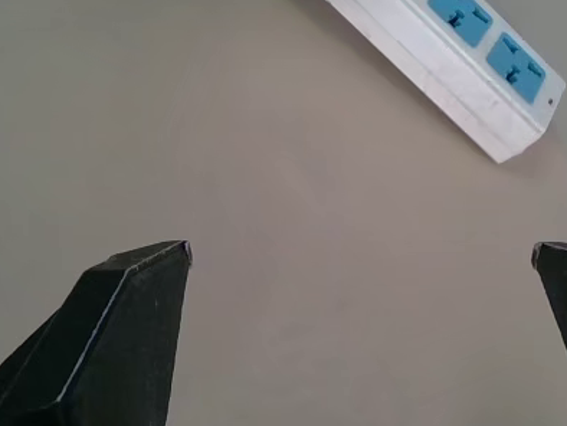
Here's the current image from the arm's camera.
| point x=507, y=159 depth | 31.1 centimeters |
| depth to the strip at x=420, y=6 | 28.2 centimeters |
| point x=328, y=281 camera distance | 24.9 centimeters |
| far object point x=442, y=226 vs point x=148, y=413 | Point x=442, y=226 |
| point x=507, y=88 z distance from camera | 28.7 centimeters |
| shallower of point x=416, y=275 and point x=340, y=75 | Point x=416, y=275 |
